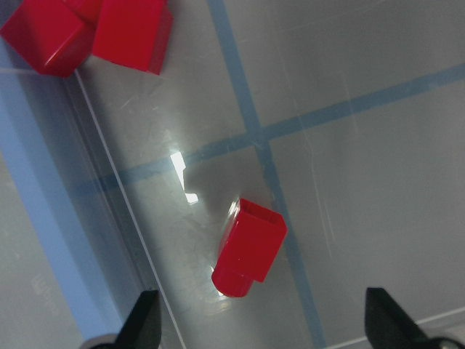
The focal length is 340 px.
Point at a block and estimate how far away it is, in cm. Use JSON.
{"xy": [251, 251], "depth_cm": 20.4}
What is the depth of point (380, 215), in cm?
23.6
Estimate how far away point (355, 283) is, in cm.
24.6
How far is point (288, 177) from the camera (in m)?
0.23
